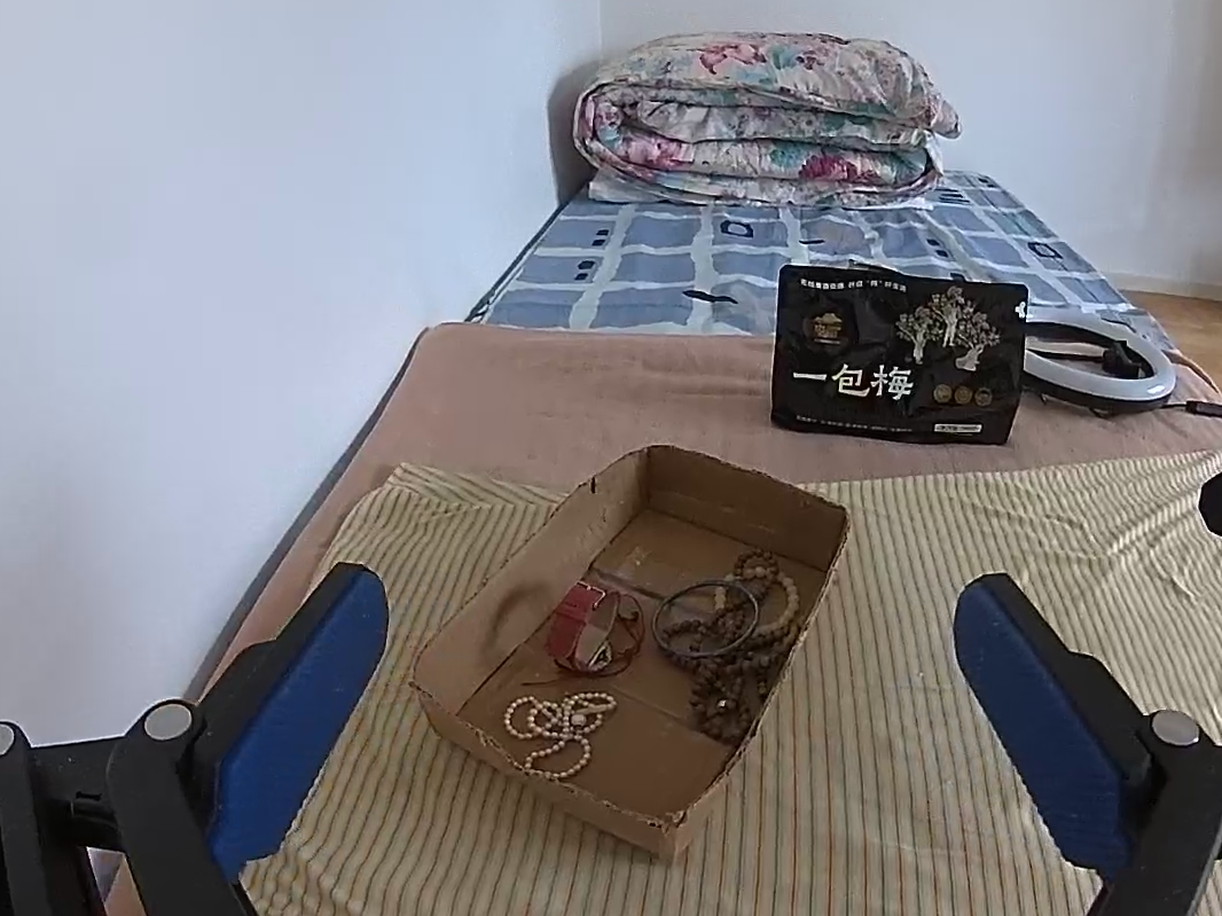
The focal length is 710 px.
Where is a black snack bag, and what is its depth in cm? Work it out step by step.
Pixel: (880, 353)
Opposite edges: (890, 438), (905, 276)
Size in pixels = sqrt((905 - 890)^2 + (438 - 276)^2) = 163 px
Physical size: about 14.9 cm
Depth = focal length * physical size / size in pixels = 710 * 14.9 / 163 = 64.9 cm
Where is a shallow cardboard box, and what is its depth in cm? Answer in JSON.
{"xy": [658, 524], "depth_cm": 52.7}
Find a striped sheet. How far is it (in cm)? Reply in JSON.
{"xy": [875, 886], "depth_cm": 28.3}
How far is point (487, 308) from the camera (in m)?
0.934
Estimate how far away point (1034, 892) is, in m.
0.261
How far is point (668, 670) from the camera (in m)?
0.412
